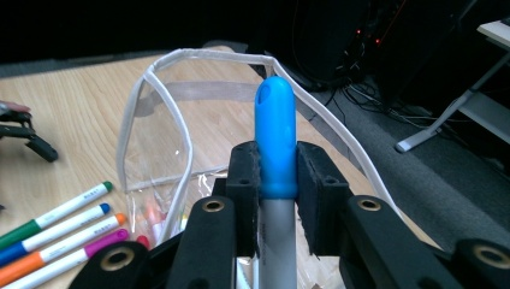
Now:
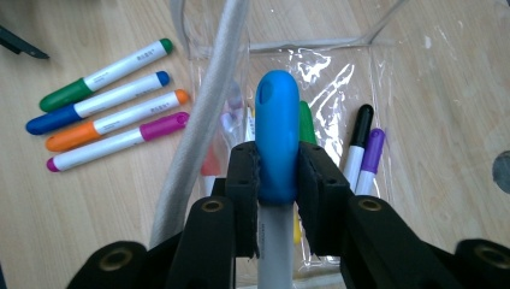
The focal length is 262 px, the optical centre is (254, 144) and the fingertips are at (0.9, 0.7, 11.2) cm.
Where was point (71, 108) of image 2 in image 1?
[19, 245]
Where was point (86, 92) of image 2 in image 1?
[34, 229]
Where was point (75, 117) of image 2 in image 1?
[21, 252]
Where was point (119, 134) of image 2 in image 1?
[64, 257]
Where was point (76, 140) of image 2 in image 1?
[20, 271]
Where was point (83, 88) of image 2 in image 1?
[33, 226]
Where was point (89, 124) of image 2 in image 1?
[35, 254]
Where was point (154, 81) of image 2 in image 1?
[98, 210]
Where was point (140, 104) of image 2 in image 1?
[84, 230]
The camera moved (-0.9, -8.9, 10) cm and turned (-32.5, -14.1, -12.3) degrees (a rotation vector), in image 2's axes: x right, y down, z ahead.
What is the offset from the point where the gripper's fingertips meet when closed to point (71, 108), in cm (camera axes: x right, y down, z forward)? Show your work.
Same point in image 1: (19, 245)
Lens distortion: small
Without the rotation = (19, 245) rotated by (32.5, 14.1, 12.3) degrees = (118, 50)
Shift in y = 50 - 108 = -58 px
Pixels from centre = 50 - 144 = -94 px
Depth = (focal length · move down - pixels from centre · move ahead) / shift = (262 · (-8.9) - (-94) · 10) / (-58) = (-2331.8 - (-940)) / (-58) = -1391.8 / (-58) = 24.0 cm
Right of the camera = (x - centre x) · depth / focal length = (71 - 254) · 24.0 / 262 = -16.8 cm
Down from the camera = (y - centre y) · depth / focal length = (108 - 144) · 24.0 / 262 = -3.3 cm
From the fingertips = (right, down, depth) - fingertips = (-16.8, -3.3, 24.0) - (0.9, 0.7, 11.2) = (-17.7, -4.0, 12.8) cm
Is that point where the fingertips would close? no
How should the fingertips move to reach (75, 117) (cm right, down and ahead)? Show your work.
Same point in image 1: (21, 252)
Lens distortion: small
Without the rotation = (21, 252) rotated by (32.5, 14.1, 12.3) degrees = (120, 56)
Shift in y = 56 - 117 = -61 px
Pixels from centre = 56 - 144 = -88 px
Depth = (focal length · move down - pixels from centre · move ahead) / shift = (262 · (-8.9) - (-88) · 10) / (-61) = (-2331.8 - (-880)) / (-61) = -1451.8 / (-61) = 23.8 cm
Right of the camera = (x - centre x) · depth / focal length = (75 - 254) · 23.8 / 262 = -16.3 cm
Down from the camera = (y - centre y) · depth / focal length = (117 - 144) · 23.8 / 262 = -2.5 cm
From the fingertips = (right, down, depth) - fingertips = (-16.3, -2.5, 23.8) - (0.9, 0.7, 11.2) = (-17.2, -3.2, 12.6) cm
Is that point where the fingertips would close? no
